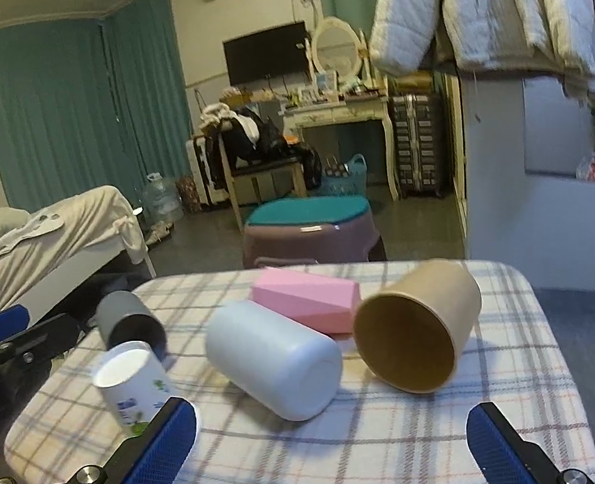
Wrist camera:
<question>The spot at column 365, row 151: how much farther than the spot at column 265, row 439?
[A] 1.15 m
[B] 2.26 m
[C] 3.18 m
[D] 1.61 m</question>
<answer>[B]</answer>
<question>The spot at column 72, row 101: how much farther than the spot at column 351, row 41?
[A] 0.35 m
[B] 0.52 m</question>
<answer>[B]</answer>
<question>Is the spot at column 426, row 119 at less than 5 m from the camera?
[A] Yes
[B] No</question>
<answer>[A]</answer>
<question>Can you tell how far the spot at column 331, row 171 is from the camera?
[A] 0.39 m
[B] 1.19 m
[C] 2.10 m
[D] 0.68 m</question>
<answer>[C]</answer>
